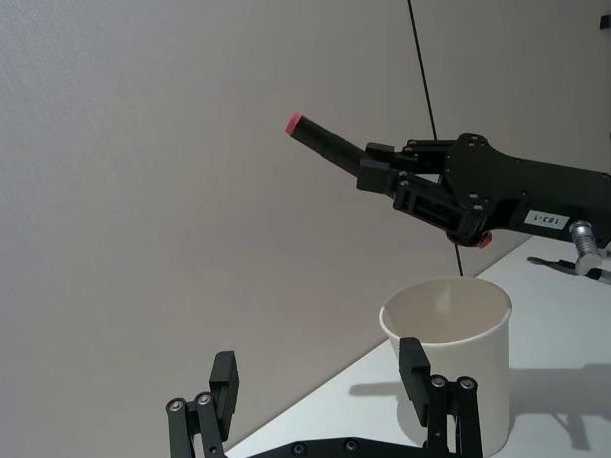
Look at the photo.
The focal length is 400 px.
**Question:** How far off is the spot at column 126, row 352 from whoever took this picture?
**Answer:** around 12.4 inches

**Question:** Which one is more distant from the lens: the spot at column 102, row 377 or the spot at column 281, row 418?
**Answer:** the spot at column 281, row 418

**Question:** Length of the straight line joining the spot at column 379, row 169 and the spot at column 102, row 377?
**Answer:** around 10.5 inches

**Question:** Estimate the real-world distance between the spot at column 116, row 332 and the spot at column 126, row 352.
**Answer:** around 0.8 inches

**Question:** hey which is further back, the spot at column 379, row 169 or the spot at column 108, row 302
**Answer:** the spot at column 108, row 302

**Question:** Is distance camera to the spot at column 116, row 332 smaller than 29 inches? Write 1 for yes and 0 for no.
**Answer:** 1

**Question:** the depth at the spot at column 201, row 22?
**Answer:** around 12.3 inches

